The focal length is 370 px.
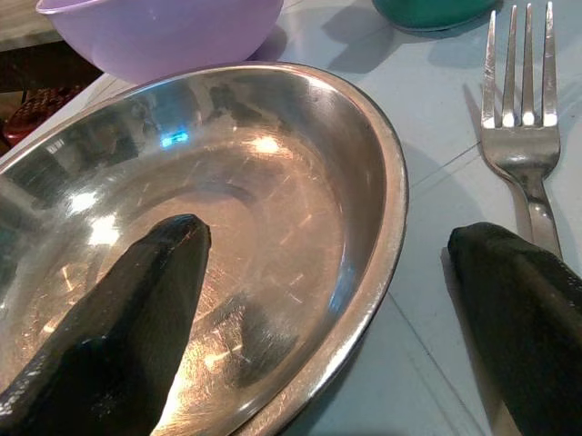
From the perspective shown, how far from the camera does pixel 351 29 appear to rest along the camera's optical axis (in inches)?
8.75

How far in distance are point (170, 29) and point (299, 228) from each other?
118mm

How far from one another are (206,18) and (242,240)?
0.364 feet

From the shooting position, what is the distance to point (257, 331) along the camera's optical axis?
0.360ft

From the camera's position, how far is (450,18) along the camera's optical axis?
0.589ft

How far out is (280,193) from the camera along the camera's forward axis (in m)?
0.14

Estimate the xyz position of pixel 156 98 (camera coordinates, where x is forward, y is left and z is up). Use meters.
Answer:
(0.171, 0.061, 0.053)

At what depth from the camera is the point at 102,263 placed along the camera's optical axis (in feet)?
0.50

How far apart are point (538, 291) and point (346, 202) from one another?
0.07m

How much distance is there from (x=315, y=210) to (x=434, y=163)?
45 millimetres

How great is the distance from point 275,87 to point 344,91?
0.120 ft

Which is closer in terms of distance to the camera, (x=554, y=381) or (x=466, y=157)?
(x=554, y=381)

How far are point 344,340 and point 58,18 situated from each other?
0.654 feet

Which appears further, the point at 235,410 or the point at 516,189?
the point at 516,189

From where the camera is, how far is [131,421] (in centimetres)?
6.3

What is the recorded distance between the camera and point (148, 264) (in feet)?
0.23

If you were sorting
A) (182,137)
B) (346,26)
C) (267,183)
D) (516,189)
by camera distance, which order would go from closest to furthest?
(516,189)
(267,183)
(182,137)
(346,26)

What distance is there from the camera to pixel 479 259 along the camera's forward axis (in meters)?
0.09

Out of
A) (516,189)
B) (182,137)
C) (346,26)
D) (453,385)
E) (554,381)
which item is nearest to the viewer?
(554,381)

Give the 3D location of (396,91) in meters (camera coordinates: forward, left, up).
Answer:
(0.167, -0.048, 0.055)

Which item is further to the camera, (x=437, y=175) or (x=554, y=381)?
(x=437, y=175)

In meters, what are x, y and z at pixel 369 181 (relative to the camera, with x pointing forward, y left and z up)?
(0.106, -0.023, 0.009)

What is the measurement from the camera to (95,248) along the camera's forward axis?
0.16 metres
